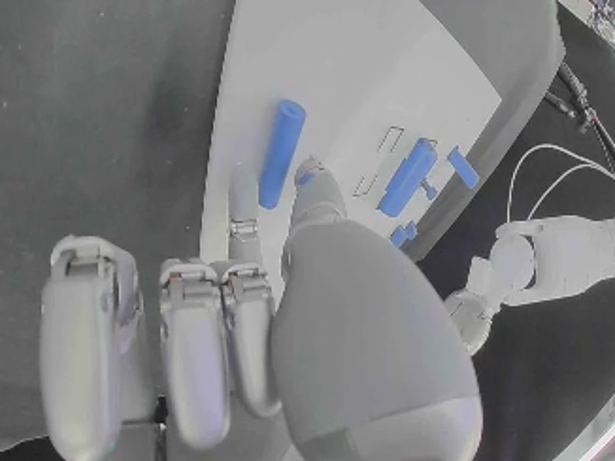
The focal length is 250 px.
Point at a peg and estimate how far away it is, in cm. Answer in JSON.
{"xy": [282, 152], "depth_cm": 13.2}
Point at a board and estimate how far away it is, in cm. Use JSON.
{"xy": [344, 25], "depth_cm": 11.2}
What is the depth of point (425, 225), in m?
0.508
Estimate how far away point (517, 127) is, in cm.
47.9
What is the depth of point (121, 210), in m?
0.118
